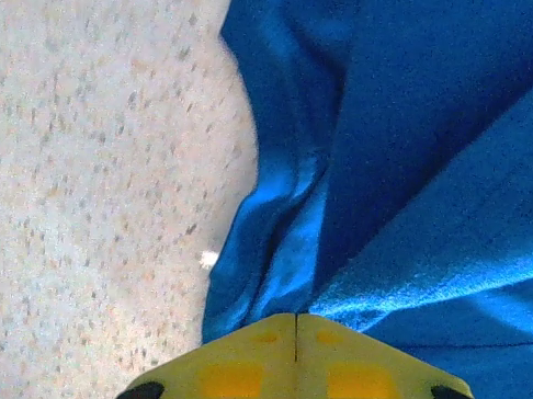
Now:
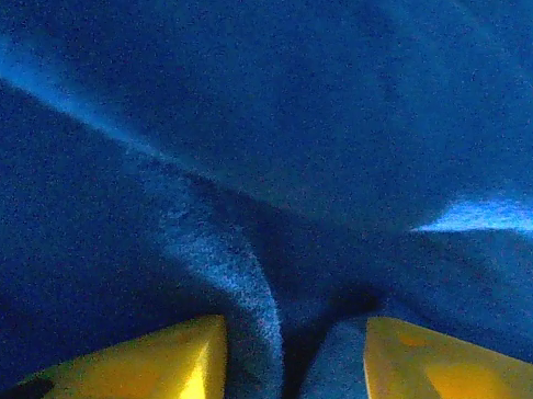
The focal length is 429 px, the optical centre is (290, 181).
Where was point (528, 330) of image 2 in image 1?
out of view
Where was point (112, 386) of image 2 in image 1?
on the gripper
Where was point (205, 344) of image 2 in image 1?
on the gripper
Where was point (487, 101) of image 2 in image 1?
out of view
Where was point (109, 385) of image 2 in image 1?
on the gripper
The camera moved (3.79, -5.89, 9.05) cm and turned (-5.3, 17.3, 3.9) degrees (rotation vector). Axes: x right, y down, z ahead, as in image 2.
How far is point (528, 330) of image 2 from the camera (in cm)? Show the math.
Match in image 1: out of view, so can't triangulate
Estimated depth ≈ 11.3 cm
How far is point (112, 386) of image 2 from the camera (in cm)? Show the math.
Match in image 1: it moves with the camera, so can't triangulate
Estimated depth ≈ 6.6 cm
